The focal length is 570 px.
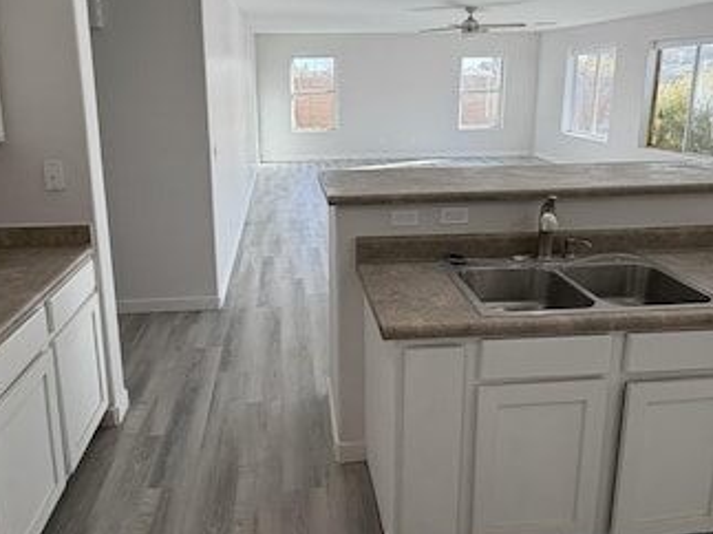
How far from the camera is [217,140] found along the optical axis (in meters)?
4.02

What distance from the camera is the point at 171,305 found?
395cm

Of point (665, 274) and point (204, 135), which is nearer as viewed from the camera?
point (665, 274)

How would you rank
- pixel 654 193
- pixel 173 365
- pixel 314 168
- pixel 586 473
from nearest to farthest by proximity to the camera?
pixel 586 473 < pixel 654 193 < pixel 173 365 < pixel 314 168

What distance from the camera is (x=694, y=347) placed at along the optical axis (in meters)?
1.85

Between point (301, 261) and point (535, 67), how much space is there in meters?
7.33

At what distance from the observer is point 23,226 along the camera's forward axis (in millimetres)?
2354

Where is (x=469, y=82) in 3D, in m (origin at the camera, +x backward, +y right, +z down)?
(-10.11, 2.01, -3.38)

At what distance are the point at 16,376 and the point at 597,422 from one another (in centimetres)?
183

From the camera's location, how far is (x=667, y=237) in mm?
2381

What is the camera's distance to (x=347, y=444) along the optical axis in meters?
2.53

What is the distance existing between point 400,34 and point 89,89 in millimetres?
8107

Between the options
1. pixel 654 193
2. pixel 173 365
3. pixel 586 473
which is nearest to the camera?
pixel 586 473

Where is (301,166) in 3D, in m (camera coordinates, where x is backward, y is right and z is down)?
(-9.54, -0.97, -1.75)

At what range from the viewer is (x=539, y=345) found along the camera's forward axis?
177 centimetres

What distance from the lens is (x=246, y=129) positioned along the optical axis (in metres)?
7.26

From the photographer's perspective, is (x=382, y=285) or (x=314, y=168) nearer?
(x=382, y=285)

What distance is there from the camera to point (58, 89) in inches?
86.8

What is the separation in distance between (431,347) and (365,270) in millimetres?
515

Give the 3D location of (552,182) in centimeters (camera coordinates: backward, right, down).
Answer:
(-236, 80, -36)

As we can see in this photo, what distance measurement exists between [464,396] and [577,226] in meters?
0.95

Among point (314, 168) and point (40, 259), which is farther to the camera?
point (314, 168)

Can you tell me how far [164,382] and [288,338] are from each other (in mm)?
811
